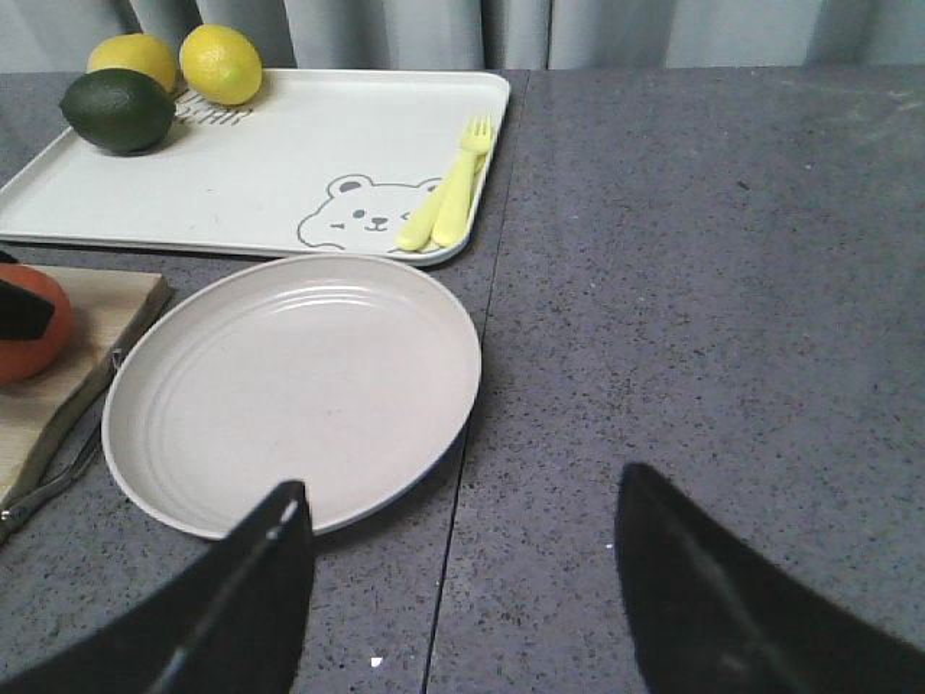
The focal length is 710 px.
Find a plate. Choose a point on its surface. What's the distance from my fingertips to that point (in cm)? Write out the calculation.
Where the fingertips would meet: at (470, 523), depth ≈ 11.7 cm
Plate: at (325, 372), depth ≈ 40.5 cm
Ahead = object depth - fingertip depth = 40.5 - 11.7 = 28.8 cm
Right of the fingertips ≈ -8.1 cm
Down from the fingertips ≈ -0.8 cm
Distance = √(ahead² + right² + down²) = √(28.8² + (-8.1)² + (-0.8)²) = 29.9 cm
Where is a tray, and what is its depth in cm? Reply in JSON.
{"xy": [315, 166], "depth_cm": 57.2}
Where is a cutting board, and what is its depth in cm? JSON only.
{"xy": [117, 304], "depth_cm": 45.0}
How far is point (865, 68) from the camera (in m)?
0.606
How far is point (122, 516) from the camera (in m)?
0.352
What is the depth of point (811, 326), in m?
0.397
